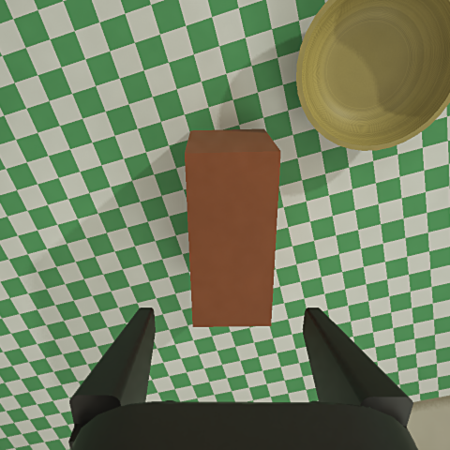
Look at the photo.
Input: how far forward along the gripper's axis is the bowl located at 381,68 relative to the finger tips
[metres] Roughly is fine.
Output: 0.12 metres.
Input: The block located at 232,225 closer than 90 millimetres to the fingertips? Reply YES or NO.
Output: YES.
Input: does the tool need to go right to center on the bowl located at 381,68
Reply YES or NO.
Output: YES.
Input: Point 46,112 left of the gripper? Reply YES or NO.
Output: YES.
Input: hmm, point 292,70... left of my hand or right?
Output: Right.
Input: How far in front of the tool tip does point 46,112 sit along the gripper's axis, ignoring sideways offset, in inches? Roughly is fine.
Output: 5 inches.
